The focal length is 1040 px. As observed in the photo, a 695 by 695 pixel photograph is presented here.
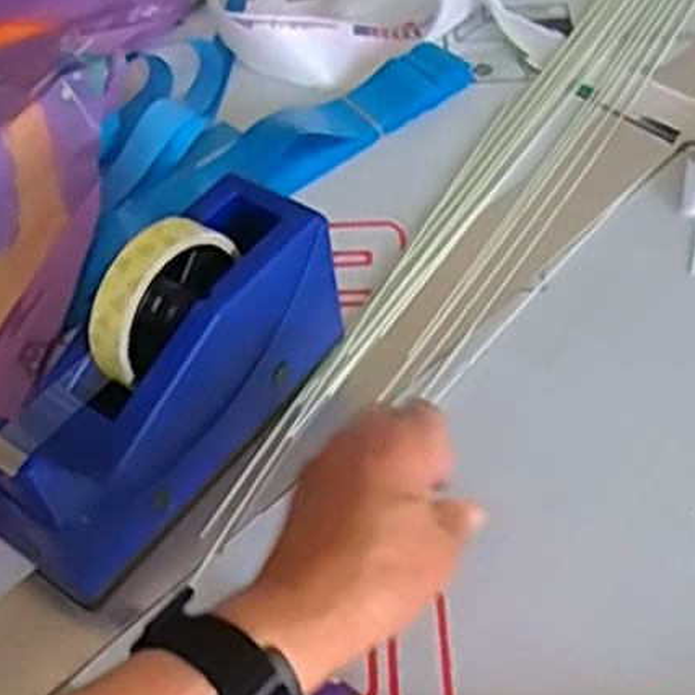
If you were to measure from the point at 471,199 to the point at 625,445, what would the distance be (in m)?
0.194

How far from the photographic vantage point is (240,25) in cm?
70.4

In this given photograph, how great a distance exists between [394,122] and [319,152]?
0.187 ft

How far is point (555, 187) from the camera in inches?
25.69

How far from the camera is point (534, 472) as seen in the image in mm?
523

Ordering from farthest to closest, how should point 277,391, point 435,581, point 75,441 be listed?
point 277,391
point 75,441
point 435,581

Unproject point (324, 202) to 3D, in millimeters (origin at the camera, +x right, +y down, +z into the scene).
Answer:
(-14, -91, 654)

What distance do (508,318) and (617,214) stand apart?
0.108m

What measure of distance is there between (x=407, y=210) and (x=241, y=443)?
0.670 ft

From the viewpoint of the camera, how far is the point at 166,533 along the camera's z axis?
1.685 feet

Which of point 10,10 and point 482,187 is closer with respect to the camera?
point 482,187

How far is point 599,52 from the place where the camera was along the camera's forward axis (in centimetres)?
73.0

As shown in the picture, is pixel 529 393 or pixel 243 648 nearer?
pixel 243 648

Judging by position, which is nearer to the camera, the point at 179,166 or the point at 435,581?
the point at 435,581

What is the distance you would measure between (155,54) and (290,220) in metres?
0.284

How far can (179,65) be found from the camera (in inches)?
29.89

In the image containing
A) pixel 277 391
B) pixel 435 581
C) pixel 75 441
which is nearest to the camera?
pixel 435 581

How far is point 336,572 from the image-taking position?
1.215ft

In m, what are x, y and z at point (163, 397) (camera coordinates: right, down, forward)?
(-0.083, 0.023, 0.467)

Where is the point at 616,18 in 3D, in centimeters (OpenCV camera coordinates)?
(19.0, -23.3, 75.2)

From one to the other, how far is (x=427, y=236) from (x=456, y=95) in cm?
13.2

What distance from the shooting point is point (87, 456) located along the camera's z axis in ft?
1.481

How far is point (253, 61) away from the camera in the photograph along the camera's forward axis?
2.341 ft
